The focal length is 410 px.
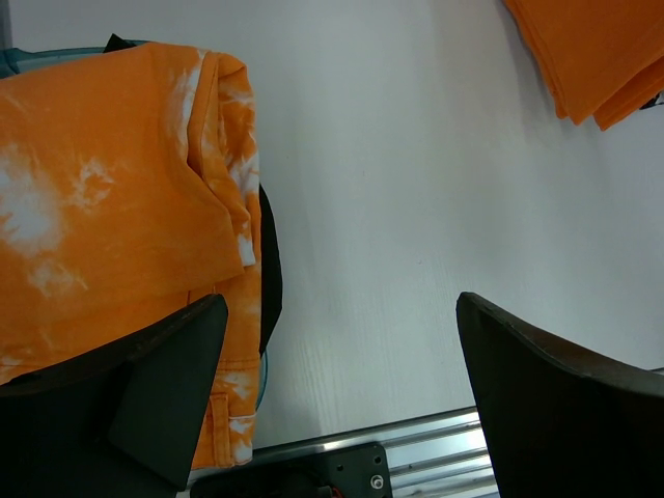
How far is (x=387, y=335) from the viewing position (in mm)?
443

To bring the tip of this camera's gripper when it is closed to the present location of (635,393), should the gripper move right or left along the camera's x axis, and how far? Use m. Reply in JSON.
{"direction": "right", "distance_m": 0.042}

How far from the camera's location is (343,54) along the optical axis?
465mm

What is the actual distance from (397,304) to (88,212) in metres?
0.30

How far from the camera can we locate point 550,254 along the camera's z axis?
1.563 ft

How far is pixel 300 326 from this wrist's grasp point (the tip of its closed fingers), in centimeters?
29.2

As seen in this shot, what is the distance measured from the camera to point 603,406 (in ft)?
0.21

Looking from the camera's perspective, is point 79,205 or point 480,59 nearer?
point 79,205

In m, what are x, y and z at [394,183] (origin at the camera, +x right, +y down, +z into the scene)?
(0.065, -0.075, 0.459)

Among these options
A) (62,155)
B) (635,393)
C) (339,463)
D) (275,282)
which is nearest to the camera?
(635,393)

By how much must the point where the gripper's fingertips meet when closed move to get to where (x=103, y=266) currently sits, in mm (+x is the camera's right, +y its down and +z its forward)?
(-170, -7, 142)

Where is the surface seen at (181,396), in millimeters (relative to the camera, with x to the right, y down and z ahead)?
(-42, 40, 109)

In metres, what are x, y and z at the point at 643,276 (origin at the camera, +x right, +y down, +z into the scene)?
(0.375, 0.033, 0.490)

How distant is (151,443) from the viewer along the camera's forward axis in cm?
9.3

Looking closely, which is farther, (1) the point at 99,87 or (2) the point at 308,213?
(2) the point at 308,213

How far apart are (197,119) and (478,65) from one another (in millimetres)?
361

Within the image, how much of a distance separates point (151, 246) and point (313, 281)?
0.18 m

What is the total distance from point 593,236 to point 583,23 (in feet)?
0.77

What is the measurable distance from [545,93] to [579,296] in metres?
0.25

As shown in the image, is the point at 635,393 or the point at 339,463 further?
the point at 339,463

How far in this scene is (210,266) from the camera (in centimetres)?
30.8

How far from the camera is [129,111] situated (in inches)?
11.05

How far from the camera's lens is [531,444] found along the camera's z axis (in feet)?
0.29

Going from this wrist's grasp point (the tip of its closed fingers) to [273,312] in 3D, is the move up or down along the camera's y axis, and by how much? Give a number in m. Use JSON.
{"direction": "down", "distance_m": 0.036}

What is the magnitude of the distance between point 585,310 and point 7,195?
0.56 m

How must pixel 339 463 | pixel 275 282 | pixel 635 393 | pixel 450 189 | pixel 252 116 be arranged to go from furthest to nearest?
pixel 450 189, pixel 339 463, pixel 275 282, pixel 252 116, pixel 635 393

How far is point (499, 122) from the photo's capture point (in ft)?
1.58
